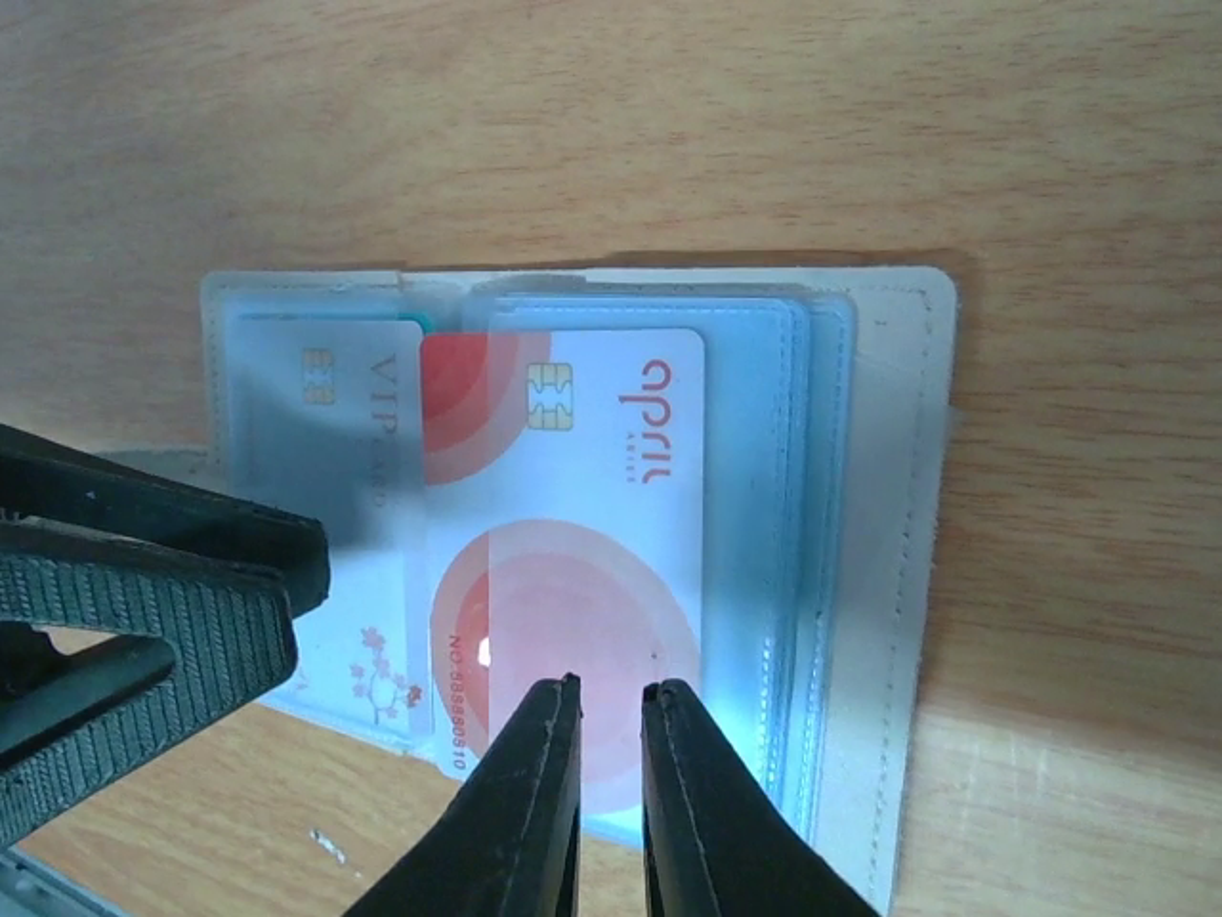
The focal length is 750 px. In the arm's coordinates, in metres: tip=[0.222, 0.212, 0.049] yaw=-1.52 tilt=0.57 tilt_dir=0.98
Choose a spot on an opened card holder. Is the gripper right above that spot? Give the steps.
Opened card holder: at (890, 574)
Going straight down, the gripper lands at: (691, 646)
Error right in the picture ≈ 0.029 m
Error up in the picture ≈ 0.014 m
Picture right, in the arm's axes = (cos(yaw), sin(yaw)) = (cos(-1.52), sin(-1.52)) = (0.051, -0.999)
Picture up, in the arm's axes = (-sin(yaw), cos(yaw)) = (0.999, 0.051)
Move = error right * picture right + error up * picture up = 0.029 * (0.051, -0.999) + 0.014 * (0.999, 0.051) = (0.015, -0.028) m
Target = tip + move = (0.222, 0.212) + (0.015, -0.028) = (0.237, 0.184) m
Length of the move = sqrt(0.015^2 + (-0.028)^2) = 0.032 m
Lined up (within 0.02 m)? 0.032 >= 0.02, so no
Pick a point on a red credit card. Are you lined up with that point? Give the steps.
Red credit card: at (573, 554)
Going straight down, the gripper lands at: (691, 646)
Error right in the picture ≈ -0.020 m
Error up in the picture ≈ 0.013 m
Picture right, in the arm's axes = (cos(yaw), sin(yaw)) = (cos(-1.52), sin(-1.52)) = (0.051, -0.999)
Picture up, in the arm's axes = (-sin(yaw), cos(yaw)) = (0.999, 0.051)
Move = error right * picture right + error up * picture up = -0.020 * (0.051, -0.999) + 0.013 * (0.999, 0.051) = (0.012, 0.021) m
Target = tip + move = (0.222, 0.212) + (0.012, 0.021) = (0.234, 0.233) m
Length of the move = sqrt(0.012^2 + 0.021^2) = 0.024 m
Lined up (within 0.02 m)? 0.024 >= 0.02, so no
